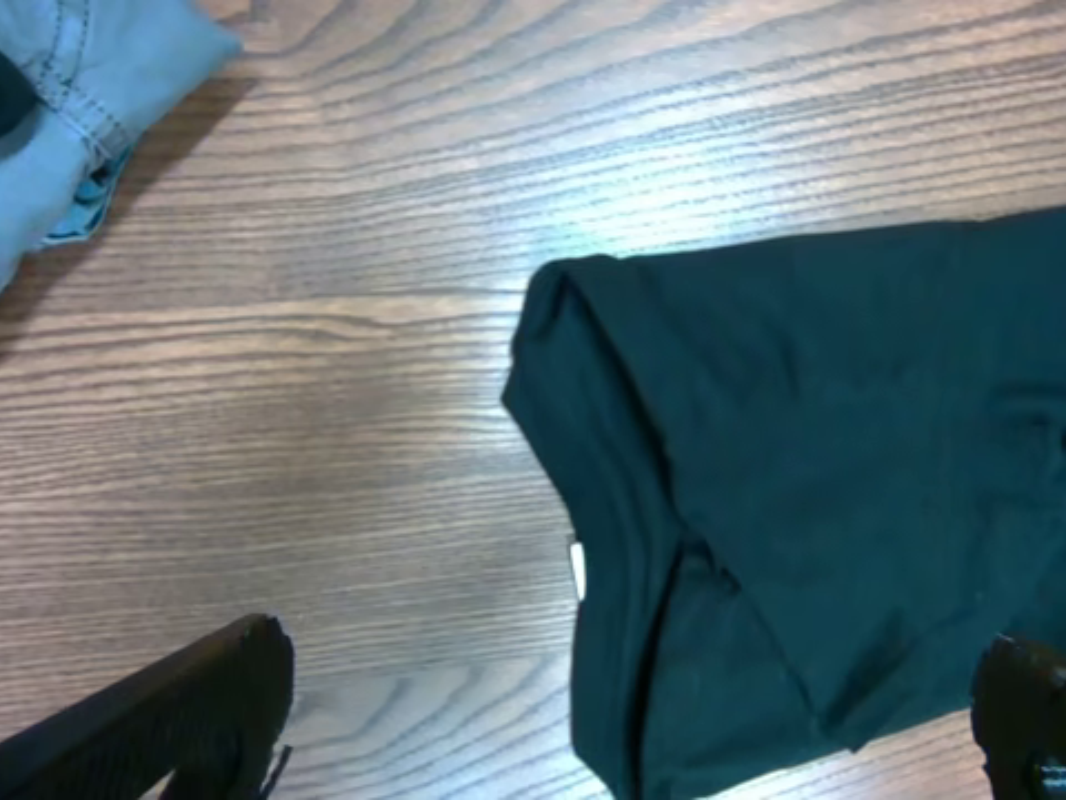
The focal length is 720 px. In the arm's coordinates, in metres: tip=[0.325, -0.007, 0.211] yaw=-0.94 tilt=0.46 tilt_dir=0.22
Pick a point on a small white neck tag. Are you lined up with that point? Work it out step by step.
Small white neck tag: pixel (580, 565)
Going straight down, the gripper lands at: (536, 459)
Gap right in the picture ≈ 0.019 m
Gap up in the picture ≈ -0.047 m
Picture right, in the arm's axes = (cos(yaw), sin(yaw)) = (cos(-0.94), sin(-0.94)) = (0.590, -0.808)
Picture up, in the arm's axes = (-sin(yaw), cos(yaw)) = (0.808, 0.590)
Move = gap right × picture right + gap up × picture up = 0.019 × (0.590, -0.808) + (-0.047) × (0.808, 0.590) = (-0.027, -0.043) m
New position = tip + move = (0.325, -0.007) + (-0.027, -0.043) = (0.298, -0.050) m
Distance to move = √((-0.027)² + (-0.043)²) = 0.051 m
Lined up (within 0.02 m)? 0.051 ≥ 0.02, so no
